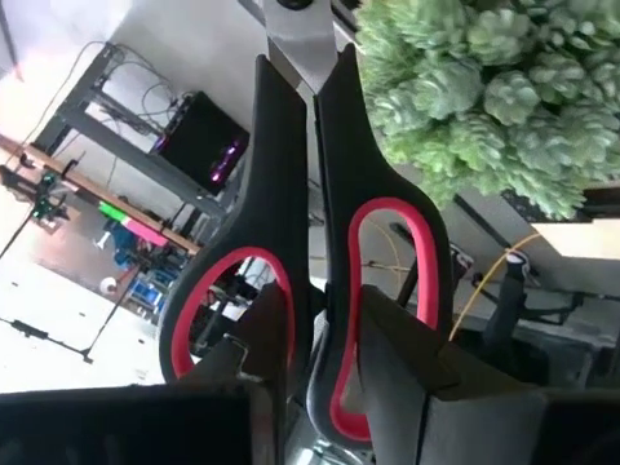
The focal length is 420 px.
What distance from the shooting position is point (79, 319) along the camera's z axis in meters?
3.652

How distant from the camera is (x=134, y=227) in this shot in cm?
284.2

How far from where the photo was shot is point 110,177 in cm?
323.3

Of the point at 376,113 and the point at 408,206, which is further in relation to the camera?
the point at 376,113

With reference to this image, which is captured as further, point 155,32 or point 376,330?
point 155,32

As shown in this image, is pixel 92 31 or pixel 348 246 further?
pixel 92 31

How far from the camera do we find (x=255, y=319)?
8.3 cm

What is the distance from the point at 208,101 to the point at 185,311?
2.660m

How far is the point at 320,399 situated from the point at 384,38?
150 mm

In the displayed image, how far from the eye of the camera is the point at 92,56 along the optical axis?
8.802ft

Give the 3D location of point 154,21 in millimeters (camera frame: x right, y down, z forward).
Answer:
(-774, -1049, 2045)

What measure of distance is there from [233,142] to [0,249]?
8.199ft

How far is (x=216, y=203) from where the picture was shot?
2.681 m

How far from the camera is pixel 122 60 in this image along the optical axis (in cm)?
252.9

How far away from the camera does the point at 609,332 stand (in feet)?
8.767

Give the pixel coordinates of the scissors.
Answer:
[306, 246]

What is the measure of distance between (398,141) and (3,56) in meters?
4.224

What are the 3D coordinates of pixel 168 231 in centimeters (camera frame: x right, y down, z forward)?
(-99.1, -0.4, 289.3)
